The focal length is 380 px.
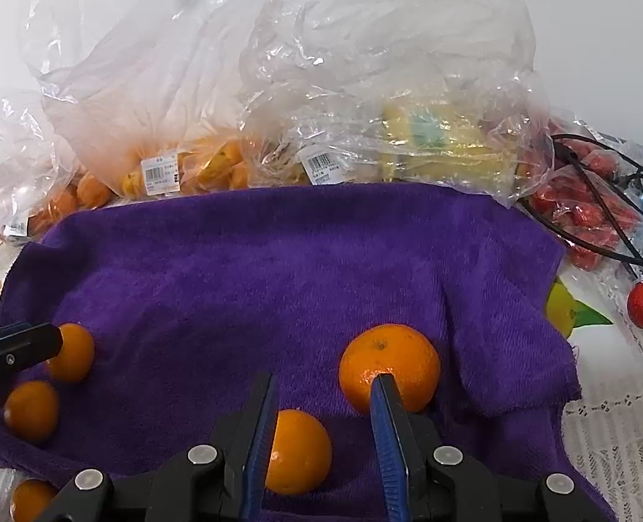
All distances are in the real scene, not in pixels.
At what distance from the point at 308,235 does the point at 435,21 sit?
0.522 ft

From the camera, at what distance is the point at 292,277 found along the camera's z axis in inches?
9.15

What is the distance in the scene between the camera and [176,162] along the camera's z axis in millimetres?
322

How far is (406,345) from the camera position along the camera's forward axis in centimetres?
14.4

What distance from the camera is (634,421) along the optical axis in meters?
0.125

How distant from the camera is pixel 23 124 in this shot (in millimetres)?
226

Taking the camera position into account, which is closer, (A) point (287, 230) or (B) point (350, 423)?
(B) point (350, 423)

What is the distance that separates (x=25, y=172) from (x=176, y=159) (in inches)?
5.95

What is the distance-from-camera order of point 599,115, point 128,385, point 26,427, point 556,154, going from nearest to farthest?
1. point 26,427
2. point 128,385
3. point 556,154
4. point 599,115

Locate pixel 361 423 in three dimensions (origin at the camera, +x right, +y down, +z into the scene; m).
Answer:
(0.017, 0.070, 0.153)

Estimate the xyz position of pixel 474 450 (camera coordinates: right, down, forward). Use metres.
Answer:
(0.063, 0.076, 0.131)

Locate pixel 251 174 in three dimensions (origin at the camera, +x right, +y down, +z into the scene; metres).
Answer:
(-0.058, -0.071, 0.302)

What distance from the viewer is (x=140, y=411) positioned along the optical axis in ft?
0.554

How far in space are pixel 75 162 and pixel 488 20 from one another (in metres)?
0.311

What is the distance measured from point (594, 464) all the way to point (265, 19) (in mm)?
294

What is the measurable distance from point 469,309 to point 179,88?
0.831 feet

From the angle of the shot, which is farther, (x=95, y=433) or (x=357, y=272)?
(x=357, y=272)

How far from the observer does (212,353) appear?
0.194 metres

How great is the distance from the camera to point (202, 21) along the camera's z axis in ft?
0.631

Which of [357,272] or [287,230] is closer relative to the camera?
[357,272]

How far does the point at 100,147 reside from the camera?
28.1 centimetres

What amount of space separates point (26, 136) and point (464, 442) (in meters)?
0.364

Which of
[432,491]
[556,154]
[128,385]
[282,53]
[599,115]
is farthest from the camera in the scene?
[599,115]
